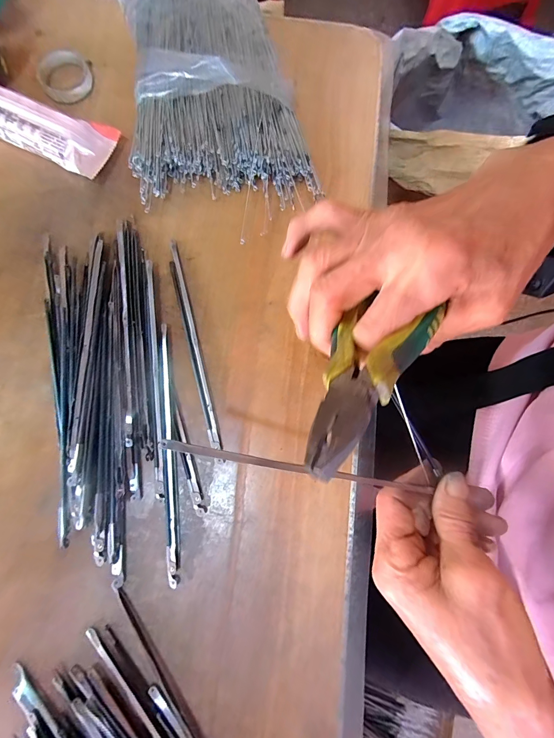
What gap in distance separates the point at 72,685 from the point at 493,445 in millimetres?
361

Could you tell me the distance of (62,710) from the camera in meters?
0.212

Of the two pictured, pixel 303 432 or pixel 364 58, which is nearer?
pixel 303 432

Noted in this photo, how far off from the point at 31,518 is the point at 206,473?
130mm

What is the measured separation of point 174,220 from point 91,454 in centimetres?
20.2

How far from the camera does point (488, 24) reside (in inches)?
18.07

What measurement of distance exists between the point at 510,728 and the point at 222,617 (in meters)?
0.166

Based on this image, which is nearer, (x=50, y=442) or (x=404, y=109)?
(x=50, y=442)

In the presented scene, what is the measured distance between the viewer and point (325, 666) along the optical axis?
0.225m

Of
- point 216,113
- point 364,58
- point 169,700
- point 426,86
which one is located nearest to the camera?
point 169,700

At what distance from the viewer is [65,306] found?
0.257 metres

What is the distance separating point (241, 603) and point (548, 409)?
275mm

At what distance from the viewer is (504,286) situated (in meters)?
0.156

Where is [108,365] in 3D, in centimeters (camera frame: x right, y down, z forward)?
(-12.8, -0.3, 24.6)

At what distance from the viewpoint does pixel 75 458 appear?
0.738 ft

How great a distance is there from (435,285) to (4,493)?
31.5 cm

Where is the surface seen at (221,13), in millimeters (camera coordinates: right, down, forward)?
(-51, -322, 295)

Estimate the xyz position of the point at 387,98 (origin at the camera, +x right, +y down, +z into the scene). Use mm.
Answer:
(110, -268, 322)

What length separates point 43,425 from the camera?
249 mm

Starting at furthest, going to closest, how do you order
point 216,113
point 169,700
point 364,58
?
1. point 364,58
2. point 216,113
3. point 169,700

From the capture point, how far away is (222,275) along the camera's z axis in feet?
0.915

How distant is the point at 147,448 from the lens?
0.244 m
